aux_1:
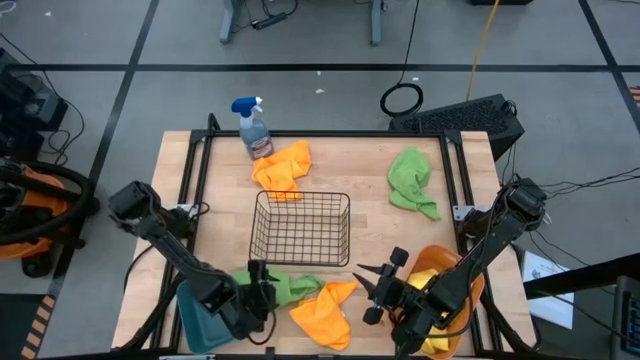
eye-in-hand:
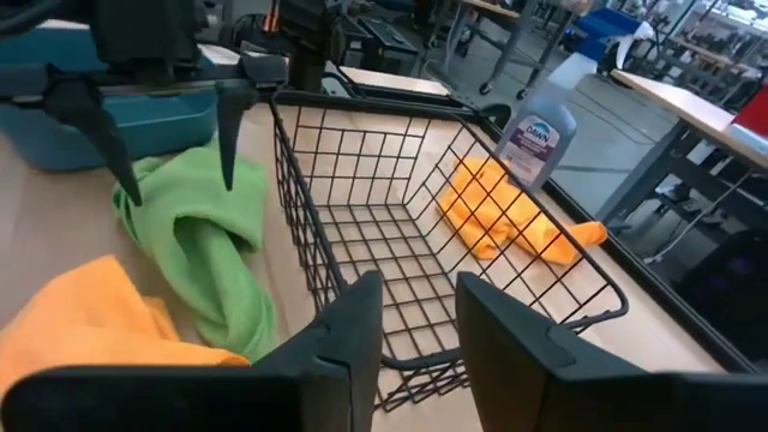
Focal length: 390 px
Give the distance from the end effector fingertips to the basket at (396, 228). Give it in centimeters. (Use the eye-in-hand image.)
approx 34 centimetres
